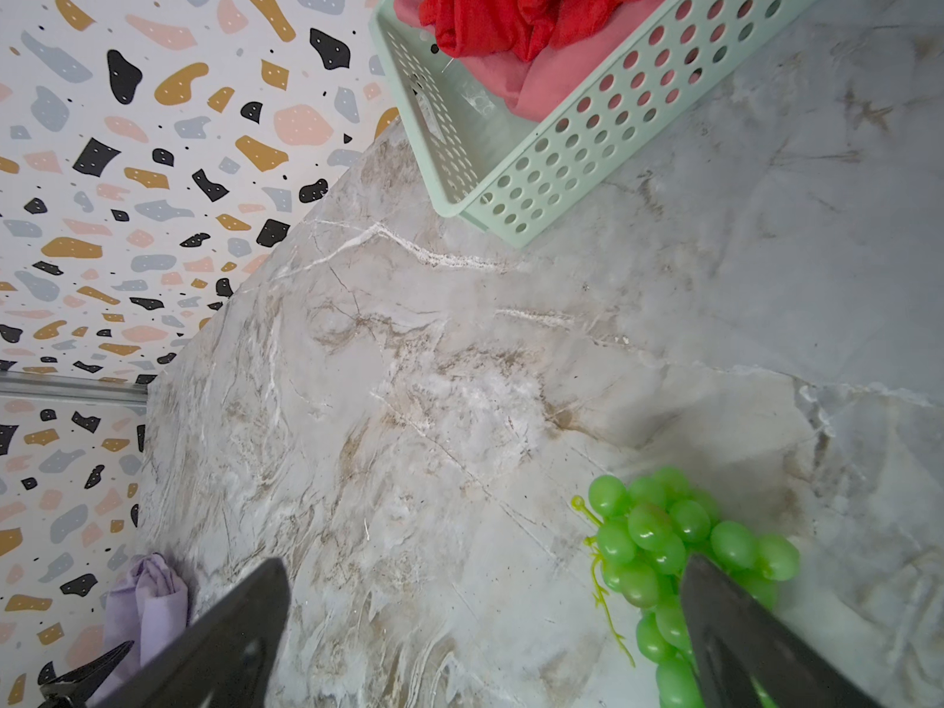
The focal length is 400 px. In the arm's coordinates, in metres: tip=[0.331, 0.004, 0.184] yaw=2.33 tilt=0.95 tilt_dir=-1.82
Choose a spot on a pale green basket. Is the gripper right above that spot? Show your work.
Pale green basket: at (507, 170)
Spot straight below the gripper: (626, 529)
Offset right in the image: about -0.043 m
Offset up in the image: about 0.187 m
Image right, in the arm's axes = (cos(yaw), sin(yaw)) = (cos(2.33), sin(2.33)) = (-0.688, 0.725)
Image up, in the arm's axes = (-sin(yaw), cos(yaw)) = (-0.725, -0.688)
Move = offset right * image right + offset up * image up = -0.043 * (-0.688, 0.725) + 0.187 * (-0.725, -0.688) = (-0.106, -0.160) m
New position = tip + move = (0.331, 0.004) + (-0.106, -0.160) = (0.225, -0.156) m
Length of the move = sqrt((-0.106)^2 + (-0.160)^2) = 0.192 m
Lined up (within 0.02 m)? 0.192 >= 0.02, so no
